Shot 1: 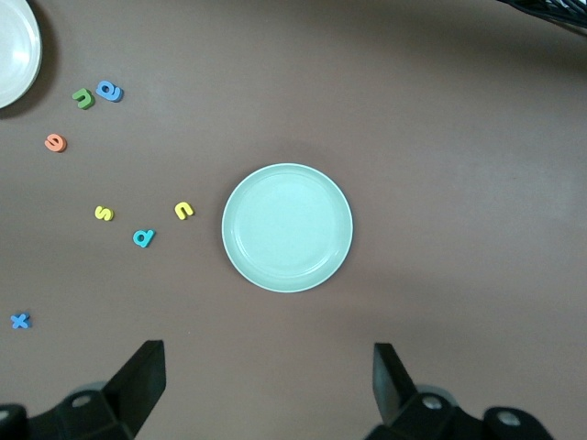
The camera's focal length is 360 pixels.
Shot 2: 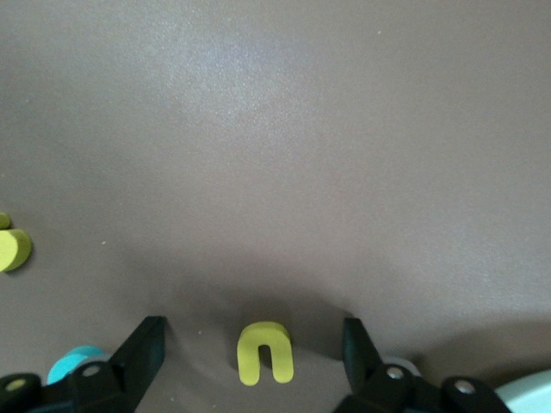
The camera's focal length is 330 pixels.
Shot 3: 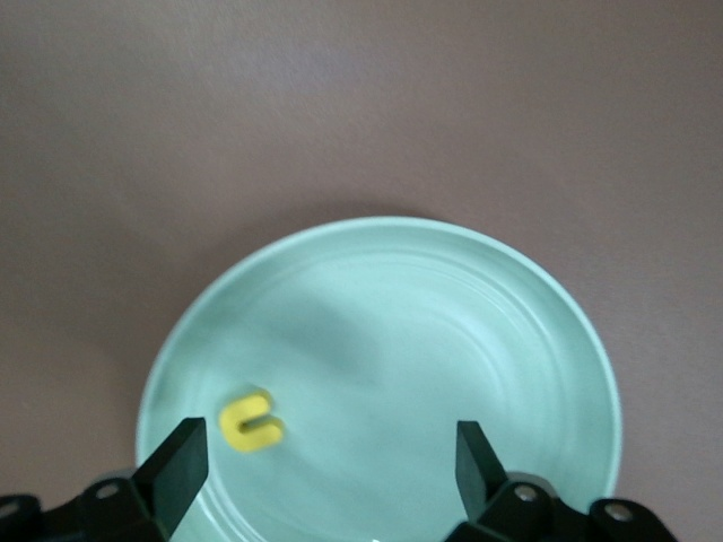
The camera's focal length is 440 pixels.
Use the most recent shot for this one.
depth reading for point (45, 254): 185 mm
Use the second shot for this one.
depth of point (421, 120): 145 mm
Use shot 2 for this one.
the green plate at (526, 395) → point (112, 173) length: 184 mm
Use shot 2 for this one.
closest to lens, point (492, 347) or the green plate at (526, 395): the green plate at (526, 395)
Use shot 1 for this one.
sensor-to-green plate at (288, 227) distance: 560 mm
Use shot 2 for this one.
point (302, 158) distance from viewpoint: 146 mm
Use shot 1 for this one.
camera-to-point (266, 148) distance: 549 mm
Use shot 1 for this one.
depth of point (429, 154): 554 mm
